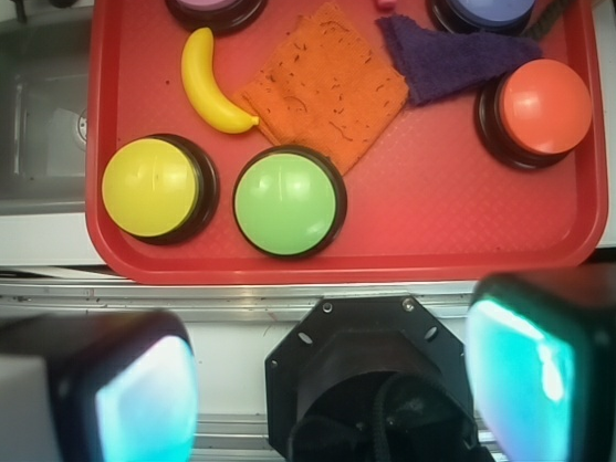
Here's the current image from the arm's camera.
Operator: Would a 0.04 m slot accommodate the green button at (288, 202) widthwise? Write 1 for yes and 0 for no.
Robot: 0
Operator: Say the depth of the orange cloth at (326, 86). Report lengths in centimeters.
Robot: 27.6 cm
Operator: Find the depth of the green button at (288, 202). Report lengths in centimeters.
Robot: 25.1 cm
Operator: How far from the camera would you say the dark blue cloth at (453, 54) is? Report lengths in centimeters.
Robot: 27.2 cm
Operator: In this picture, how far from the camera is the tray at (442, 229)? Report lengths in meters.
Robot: 0.289 m
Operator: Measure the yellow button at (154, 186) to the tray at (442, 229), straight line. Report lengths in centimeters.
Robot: 22.0 cm
